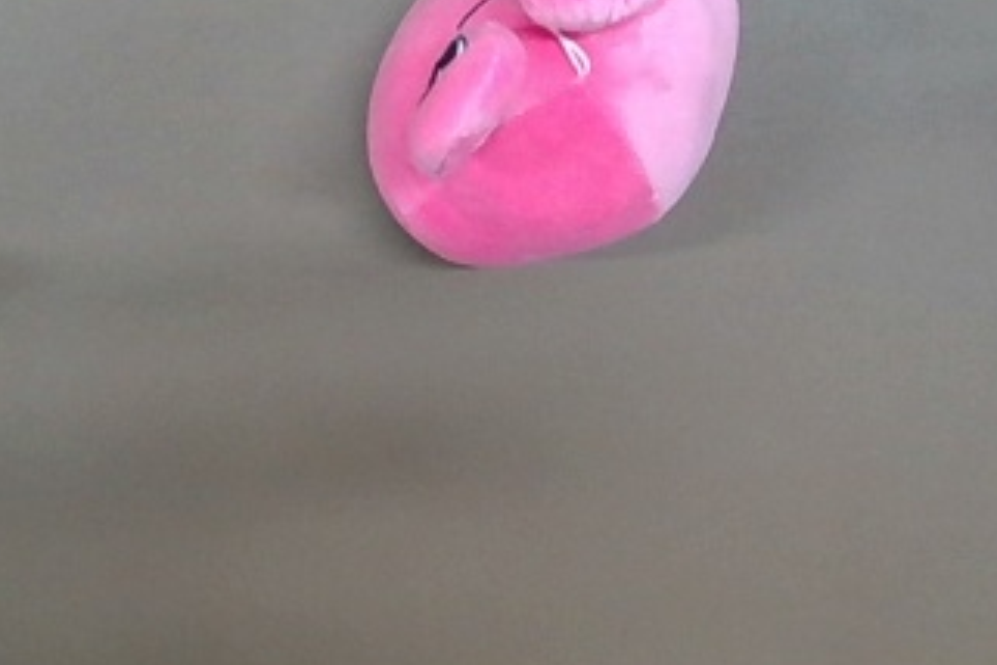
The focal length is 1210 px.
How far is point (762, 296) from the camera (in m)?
0.65
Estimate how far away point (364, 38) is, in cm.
63.4
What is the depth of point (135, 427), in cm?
68.6
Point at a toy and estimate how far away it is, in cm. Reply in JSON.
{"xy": [551, 85], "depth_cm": 48.1}
